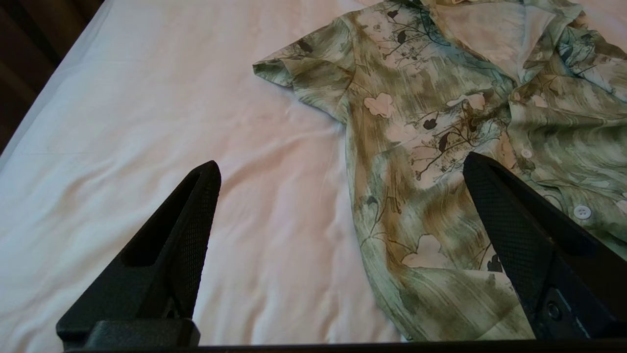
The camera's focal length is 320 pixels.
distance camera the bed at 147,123 The bed at 147,123 lies at roughly 15.0 inches from the camera.
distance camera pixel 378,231 Pixel 378,231 lies at roughly 11.5 inches from the camera.
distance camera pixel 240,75 Pixel 240,75 lies at roughly 17.3 inches from the camera.
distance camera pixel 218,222 Pixel 218,222 lies at roughly 12.6 inches from the camera.
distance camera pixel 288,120 Pixel 288,120 lies at roughly 15.5 inches from the camera.
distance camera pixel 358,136 Pixel 358,136 lies at roughly 14.0 inches from the camera.
